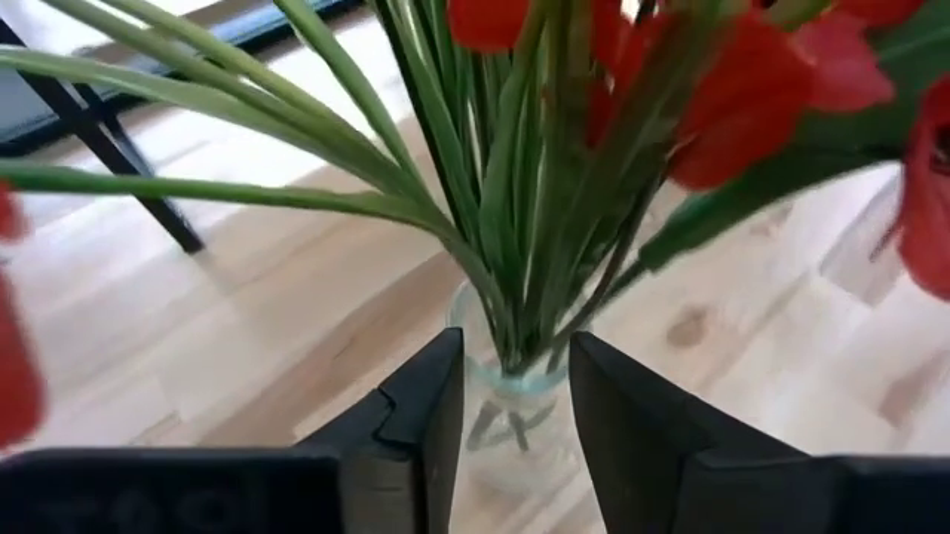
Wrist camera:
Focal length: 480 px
Query: Forward gap along the gripper's pointing direction between gripper tips and the thin black metal leg located at [103, 141] in cm? Return JSON.
Result: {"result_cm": 17.4}
Query: Up or down, in the image from the gripper's camera, to point the fingers at the thin black metal leg located at [103, 141]? Return JSON.
Result: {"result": "up"}
Query: What lateral offset do the fingertips have to make up to be aligned with the thin black metal leg located at [103, 141] in cm? Return JSON. Positive means right.
Result: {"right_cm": -21.8}
